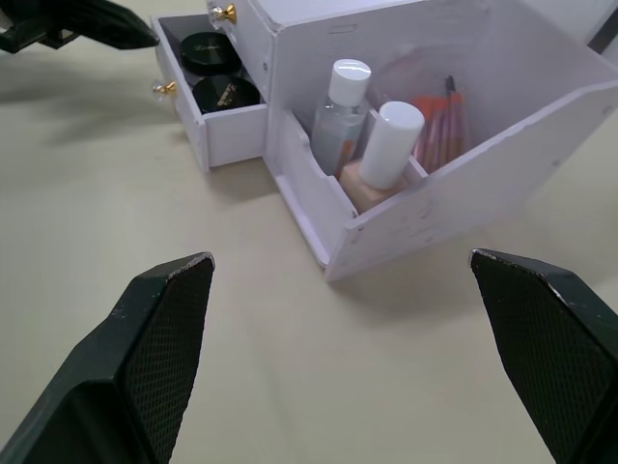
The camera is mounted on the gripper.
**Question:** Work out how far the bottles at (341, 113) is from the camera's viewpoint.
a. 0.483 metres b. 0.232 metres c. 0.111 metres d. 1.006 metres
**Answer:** b

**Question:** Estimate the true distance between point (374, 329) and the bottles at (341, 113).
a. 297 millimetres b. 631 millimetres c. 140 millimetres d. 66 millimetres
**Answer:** c

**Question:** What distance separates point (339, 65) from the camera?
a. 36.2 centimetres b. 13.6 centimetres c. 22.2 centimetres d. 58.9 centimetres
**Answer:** c

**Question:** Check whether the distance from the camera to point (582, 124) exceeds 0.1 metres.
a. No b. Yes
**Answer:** b

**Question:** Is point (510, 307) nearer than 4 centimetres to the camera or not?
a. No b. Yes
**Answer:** a

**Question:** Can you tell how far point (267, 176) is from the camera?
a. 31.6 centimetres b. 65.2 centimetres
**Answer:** a

